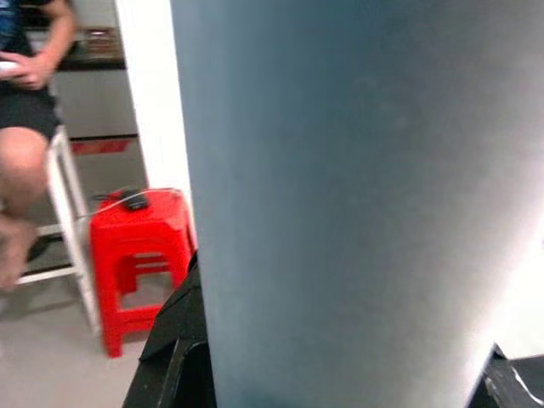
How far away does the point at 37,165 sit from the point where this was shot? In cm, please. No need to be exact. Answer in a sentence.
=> The depth of the point at 37,165 is 87 cm.
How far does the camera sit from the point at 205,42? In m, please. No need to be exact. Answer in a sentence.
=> The point at 205,42 has a depth from the camera of 0.04 m.
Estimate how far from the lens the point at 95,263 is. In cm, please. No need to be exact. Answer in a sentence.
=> The depth of the point at 95,263 is 96 cm.
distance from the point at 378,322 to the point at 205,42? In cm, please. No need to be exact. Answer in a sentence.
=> The straight-line distance between the point at 378,322 and the point at 205,42 is 5 cm.
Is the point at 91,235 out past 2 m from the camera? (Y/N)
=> N
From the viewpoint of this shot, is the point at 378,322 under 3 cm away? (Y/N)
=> N
